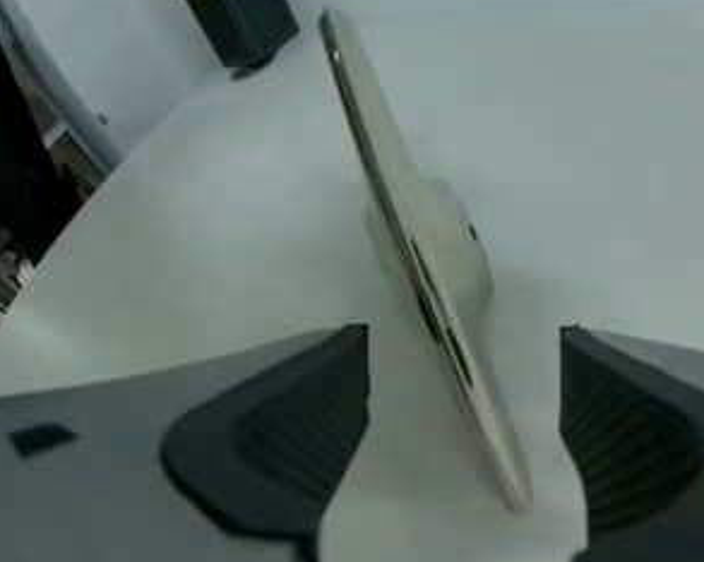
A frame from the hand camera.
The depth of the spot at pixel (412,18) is 0.324 m.
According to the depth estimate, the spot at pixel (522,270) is 0.160 m from the camera.
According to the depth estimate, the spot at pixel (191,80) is 0.680 m from the camera.
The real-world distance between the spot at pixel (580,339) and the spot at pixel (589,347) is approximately 0.004 m.
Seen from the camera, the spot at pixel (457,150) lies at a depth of 0.209 m.
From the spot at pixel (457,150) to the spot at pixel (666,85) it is 0.152 m.
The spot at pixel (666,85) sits 0.150 m from the camera.
